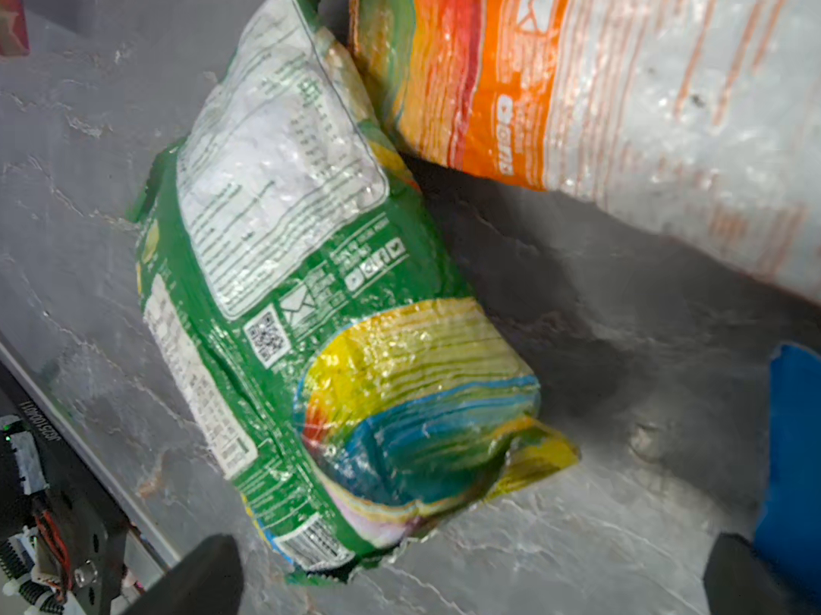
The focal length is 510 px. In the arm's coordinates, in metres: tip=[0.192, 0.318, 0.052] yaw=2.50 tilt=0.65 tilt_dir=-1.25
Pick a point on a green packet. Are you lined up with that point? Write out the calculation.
Green packet: pixel (360, 394)
Where the gripper would land if it went straight down: (557, 473)
Error right in the picture ~ -0.035 m
Error up in the picture ~ 0.023 m
Picture right, in the arm's axes = (cos(yaw), sin(yaw)) = (cos(2.50), sin(2.50)) = (-0.801, 0.598)
Picture up, in the arm's axes = (-sin(yaw), cos(yaw)) = (-0.598, -0.801)
Move = error right * picture right + error up * picture up = -0.035 * (-0.801, 0.598) + 0.023 * (-0.598, -0.801) = (0.014, -0.039) m
Target = tip + move = (0.192, 0.318) + (0.014, -0.039) = (0.206, 0.279) m
Distance to move = sqrt(0.014**2 + (-0.039)**2) = 0.041 m
Lined up (within 0.02 m)? 0.041 >= 0.02, so no
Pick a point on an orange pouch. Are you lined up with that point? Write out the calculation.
Orange pouch: pixel (810, 47)
Where the gripper would land if it went straight down: (557, 473)
Error right in the picture ~ 0.048 m
Error up in the picture ~ 0.082 m
Picture right, in the arm's axes = (cos(yaw), sin(yaw)) = (cos(2.50), sin(2.50)) = (-0.801, 0.598)
Picture up, in the arm's axes = (-sin(yaw), cos(yaw)) = (-0.598, -0.801)
Move = error right * picture right + error up * picture up = 0.048 * (-0.801, 0.598) + 0.082 * (-0.598, -0.801) = (-0.087, -0.037) m
Target = tip + move = (0.192, 0.318) + (-0.087, -0.037) = (0.105, 0.281) m
Distance to move = sqrt((-0.087)**2 + (-0.037)**2) = 0.095 m
Lined up (within 0.02 m)? 0.095 >= 0.02, so no
